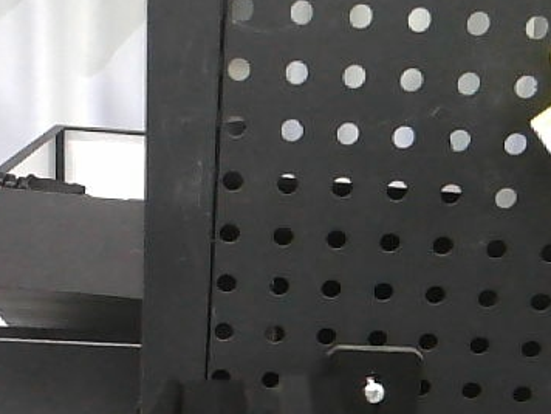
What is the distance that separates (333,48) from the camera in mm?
212

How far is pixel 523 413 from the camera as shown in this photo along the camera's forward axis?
24.4cm

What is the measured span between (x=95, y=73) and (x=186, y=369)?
2.466 feet

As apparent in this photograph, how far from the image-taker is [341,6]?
209mm

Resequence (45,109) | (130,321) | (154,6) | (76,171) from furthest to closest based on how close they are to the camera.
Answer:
(45,109), (76,171), (130,321), (154,6)

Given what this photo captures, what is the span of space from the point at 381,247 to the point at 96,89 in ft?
2.518

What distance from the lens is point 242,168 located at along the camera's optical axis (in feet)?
0.722

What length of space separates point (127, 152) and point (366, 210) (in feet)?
1.664

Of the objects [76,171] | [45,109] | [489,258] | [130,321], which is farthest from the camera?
[45,109]

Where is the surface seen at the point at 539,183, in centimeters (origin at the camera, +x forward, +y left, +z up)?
(22.3, -7.6, 0.7)

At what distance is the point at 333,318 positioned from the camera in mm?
234

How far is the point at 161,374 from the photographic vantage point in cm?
23.7

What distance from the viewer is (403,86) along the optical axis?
0.705ft

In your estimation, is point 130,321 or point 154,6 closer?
point 154,6

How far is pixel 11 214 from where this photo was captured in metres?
0.290

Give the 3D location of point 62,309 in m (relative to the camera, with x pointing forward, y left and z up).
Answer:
(0.291, 0.082, -0.039)

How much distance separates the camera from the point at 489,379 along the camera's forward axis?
0.241m

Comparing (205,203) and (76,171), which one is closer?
(205,203)

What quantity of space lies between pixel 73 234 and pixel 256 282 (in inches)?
3.63

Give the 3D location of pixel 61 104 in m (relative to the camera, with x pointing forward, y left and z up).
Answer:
(0.947, 0.266, 0.126)

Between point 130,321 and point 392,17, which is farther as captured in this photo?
point 130,321

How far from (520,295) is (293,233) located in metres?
0.072
